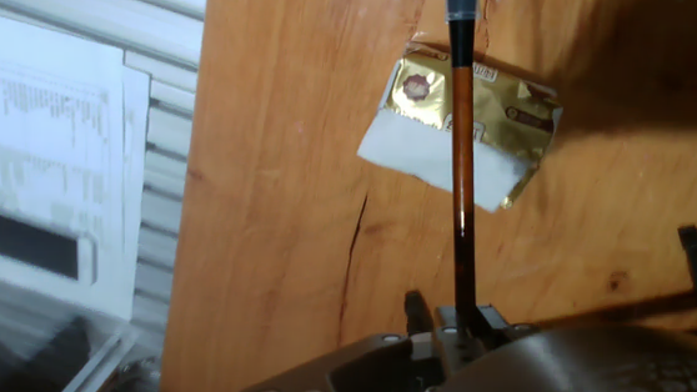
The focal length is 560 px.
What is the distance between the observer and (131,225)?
0.58 m

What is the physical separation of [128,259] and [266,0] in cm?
31.5

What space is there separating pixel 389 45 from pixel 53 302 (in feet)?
1.59

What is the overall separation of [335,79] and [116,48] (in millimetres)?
193

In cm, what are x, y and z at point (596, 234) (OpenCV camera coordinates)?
(21.0, 3.2, 47.2)

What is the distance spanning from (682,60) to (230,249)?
0.42 metres

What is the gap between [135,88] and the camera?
507mm

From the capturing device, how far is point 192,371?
65.5 centimetres

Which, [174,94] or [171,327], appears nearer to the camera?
[174,94]

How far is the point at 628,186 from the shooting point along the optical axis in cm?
44.7

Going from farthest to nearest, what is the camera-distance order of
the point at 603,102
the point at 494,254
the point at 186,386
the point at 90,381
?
the point at 186,386 → the point at 90,381 → the point at 494,254 → the point at 603,102

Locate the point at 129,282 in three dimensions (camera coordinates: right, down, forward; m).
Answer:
(-0.233, 0.092, 0.615)

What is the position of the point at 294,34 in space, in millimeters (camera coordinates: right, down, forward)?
(-43, -129, 451)

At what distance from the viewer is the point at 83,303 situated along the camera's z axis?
0.64 metres

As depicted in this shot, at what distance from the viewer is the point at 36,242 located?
61.3 centimetres

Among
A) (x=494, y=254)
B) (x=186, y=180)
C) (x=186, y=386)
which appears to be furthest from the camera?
(x=186, y=386)

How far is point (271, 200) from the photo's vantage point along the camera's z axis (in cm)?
52.6

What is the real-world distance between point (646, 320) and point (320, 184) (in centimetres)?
31.6

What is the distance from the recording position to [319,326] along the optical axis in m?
0.58

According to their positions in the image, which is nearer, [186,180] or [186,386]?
[186,180]

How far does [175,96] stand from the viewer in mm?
503

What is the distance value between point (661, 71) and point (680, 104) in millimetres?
30

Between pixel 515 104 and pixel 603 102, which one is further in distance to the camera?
pixel 603 102
